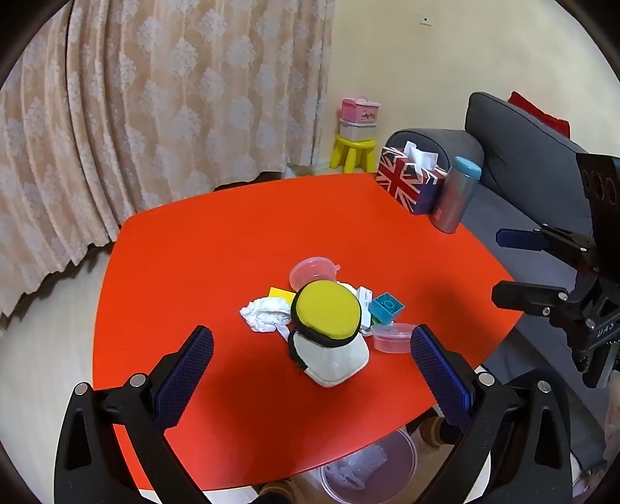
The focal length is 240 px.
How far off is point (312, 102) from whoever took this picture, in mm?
Roughly 1167 millimetres from the viewpoint.
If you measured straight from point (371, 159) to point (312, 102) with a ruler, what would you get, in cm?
roughly 59.9 centimetres
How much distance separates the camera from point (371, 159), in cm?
Somewhere near 155.3 centimetres.
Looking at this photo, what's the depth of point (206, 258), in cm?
It's about 35.2 centimetres away.
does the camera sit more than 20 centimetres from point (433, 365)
no
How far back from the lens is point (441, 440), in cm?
Approximately 39.8 centimetres.
